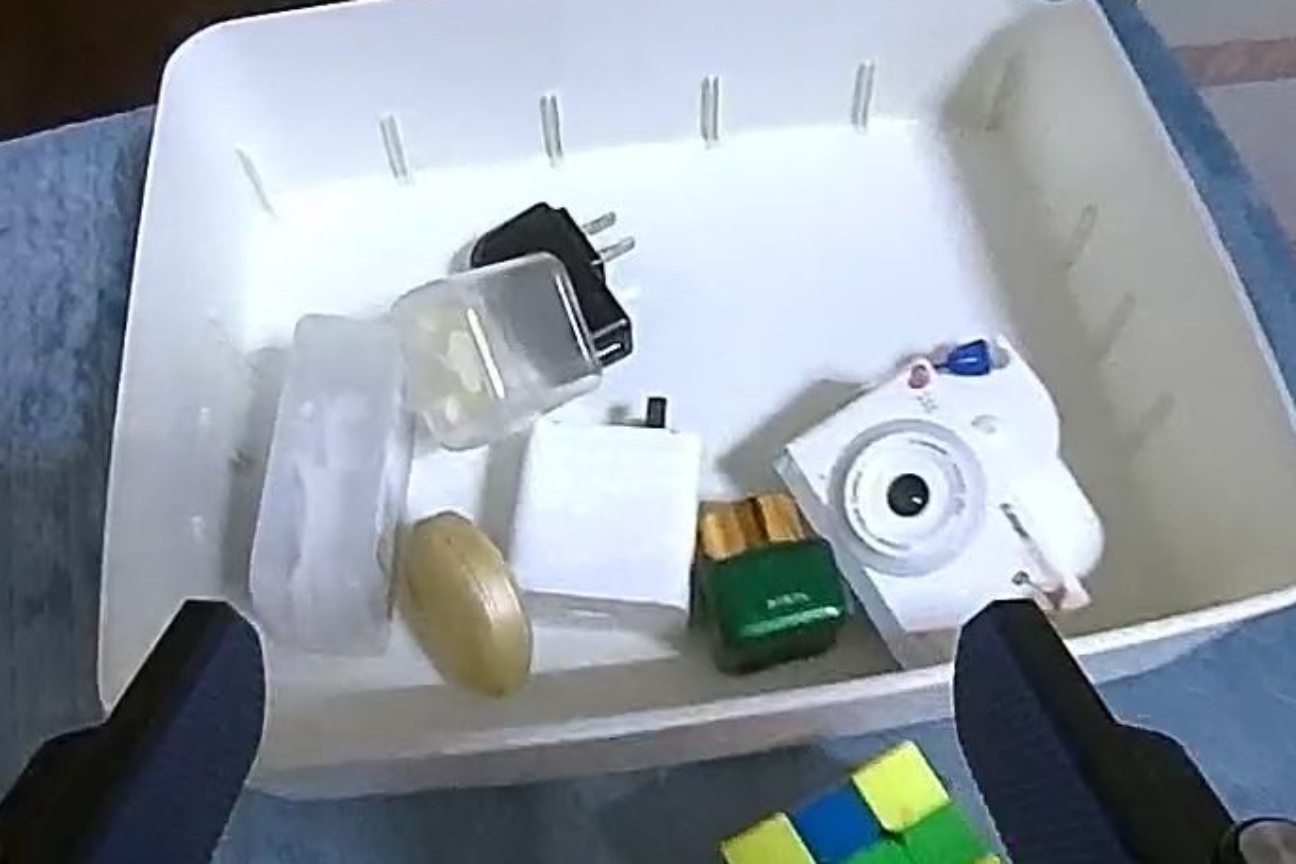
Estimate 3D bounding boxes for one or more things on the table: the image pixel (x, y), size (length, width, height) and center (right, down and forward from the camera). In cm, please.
1. brown oval object: [457, 593]; [4.6, 2.9, 4.5]; [-4.9, 5.2, 31.7] cm

